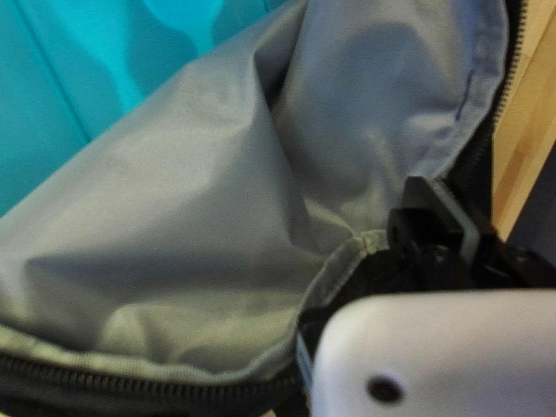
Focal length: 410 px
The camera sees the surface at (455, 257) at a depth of 12.4 centimeters.
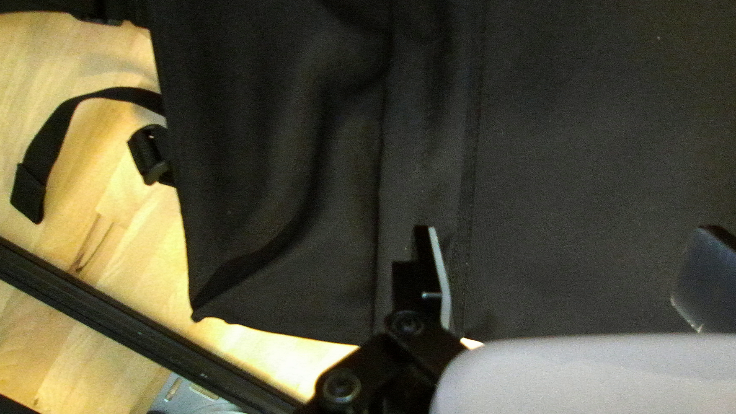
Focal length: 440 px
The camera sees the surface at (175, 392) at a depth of 39.4 centimeters.
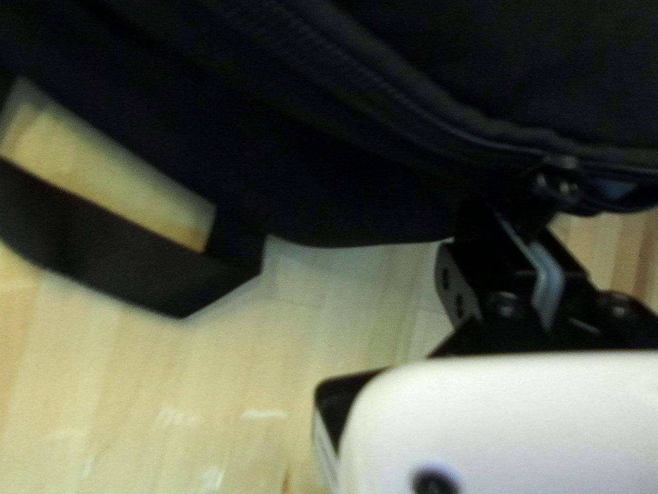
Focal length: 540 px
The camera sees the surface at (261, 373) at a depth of 22.3 centimeters.
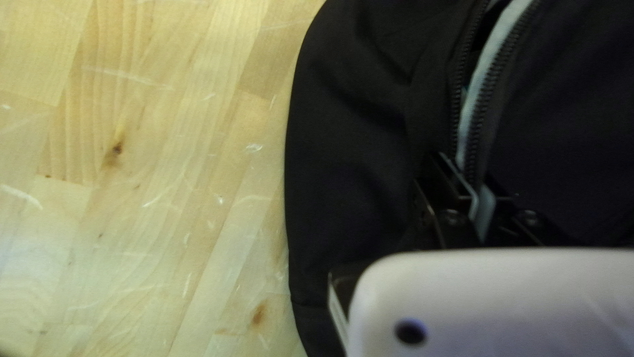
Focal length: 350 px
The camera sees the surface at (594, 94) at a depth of 17.4 centimeters.
